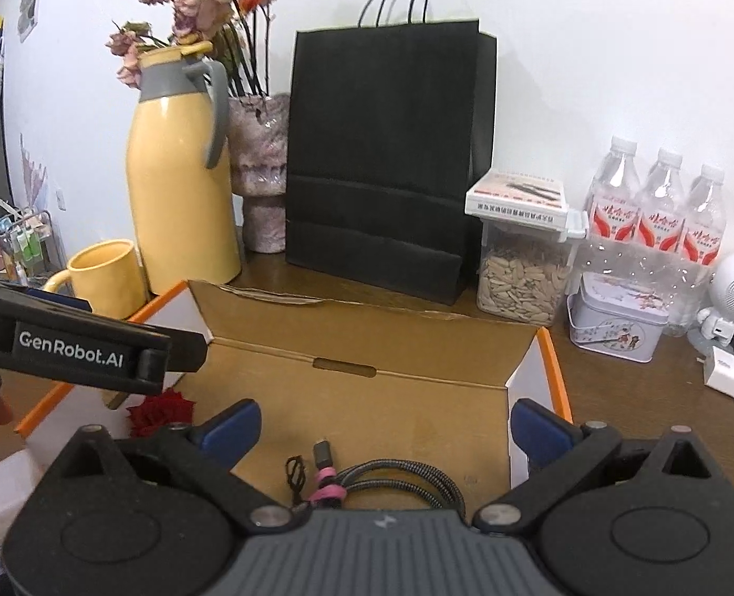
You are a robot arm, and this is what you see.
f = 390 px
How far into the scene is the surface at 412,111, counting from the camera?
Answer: 391 mm
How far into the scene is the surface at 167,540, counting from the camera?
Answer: 44 mm
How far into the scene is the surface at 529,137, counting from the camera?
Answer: 438 mm
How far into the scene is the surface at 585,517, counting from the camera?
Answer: 48 mm
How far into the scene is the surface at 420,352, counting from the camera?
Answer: 323 mm
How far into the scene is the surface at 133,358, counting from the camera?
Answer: 102 mm
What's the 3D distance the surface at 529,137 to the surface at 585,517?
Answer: 488 mm
